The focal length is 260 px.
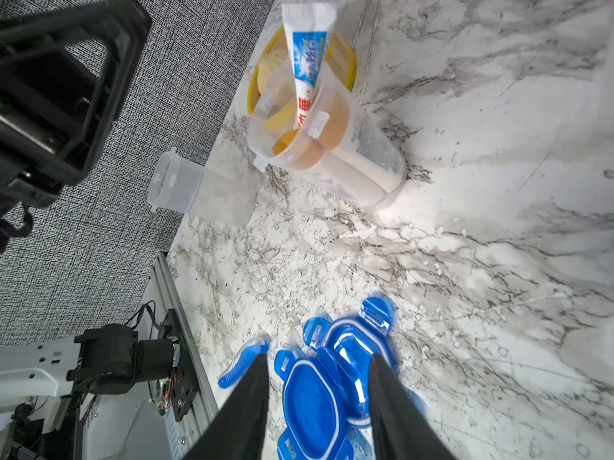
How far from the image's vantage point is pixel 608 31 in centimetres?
17.1

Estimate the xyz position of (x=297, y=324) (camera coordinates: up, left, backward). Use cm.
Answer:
(-10.7, 1.1, -31.6)

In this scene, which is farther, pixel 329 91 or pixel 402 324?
pixel 402 324

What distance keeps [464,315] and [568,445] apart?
0.080 meters

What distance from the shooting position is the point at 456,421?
7.28 inches

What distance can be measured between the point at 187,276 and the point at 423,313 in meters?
0.506

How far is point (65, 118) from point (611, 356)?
323 mm

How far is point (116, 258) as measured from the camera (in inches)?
27.26

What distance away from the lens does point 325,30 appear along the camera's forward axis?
0.137 m

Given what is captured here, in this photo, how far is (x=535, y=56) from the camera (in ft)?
0.654

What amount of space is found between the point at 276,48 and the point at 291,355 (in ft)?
1.345

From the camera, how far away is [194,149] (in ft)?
2.289

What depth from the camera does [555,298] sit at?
0.529ft

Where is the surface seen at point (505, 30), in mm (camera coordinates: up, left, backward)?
(170, -181, -221)

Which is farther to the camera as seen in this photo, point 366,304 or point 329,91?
point 366,304

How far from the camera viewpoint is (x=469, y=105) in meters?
0.228

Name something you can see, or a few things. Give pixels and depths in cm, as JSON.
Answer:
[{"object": "empty tub", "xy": [199, 191], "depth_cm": 38.5}]
